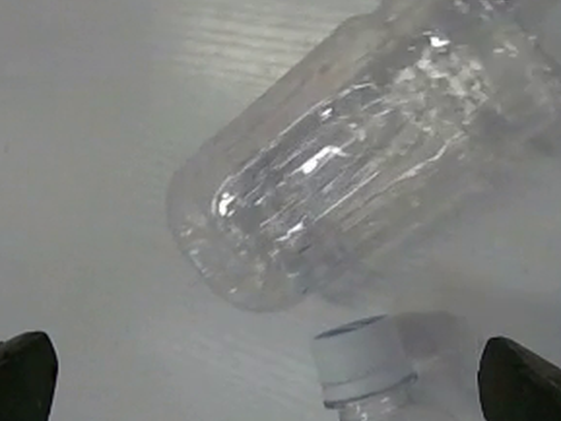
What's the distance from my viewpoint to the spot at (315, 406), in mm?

297 millimetres

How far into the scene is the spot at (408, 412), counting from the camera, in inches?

11.0 inches

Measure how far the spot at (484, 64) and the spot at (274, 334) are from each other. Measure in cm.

12.8 centimetres

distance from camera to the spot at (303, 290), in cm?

29.4 centimetres

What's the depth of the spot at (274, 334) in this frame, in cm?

30.1 centimetres

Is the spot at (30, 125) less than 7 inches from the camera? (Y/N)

N

